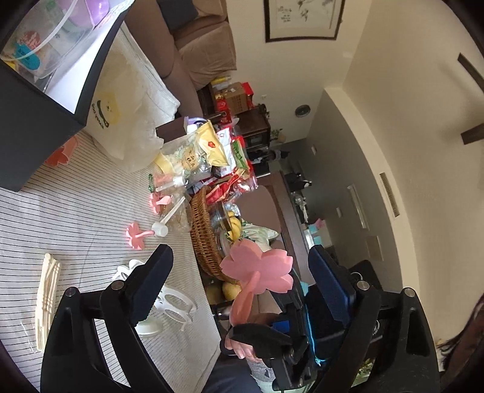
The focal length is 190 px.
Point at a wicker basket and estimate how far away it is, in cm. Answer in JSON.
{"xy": [203, 236], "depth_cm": 46.8}
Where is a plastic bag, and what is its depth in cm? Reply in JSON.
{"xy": [121, 106], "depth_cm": 23.5}
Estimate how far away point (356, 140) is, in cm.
225.7
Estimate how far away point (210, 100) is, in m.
1.565
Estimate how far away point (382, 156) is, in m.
2.133
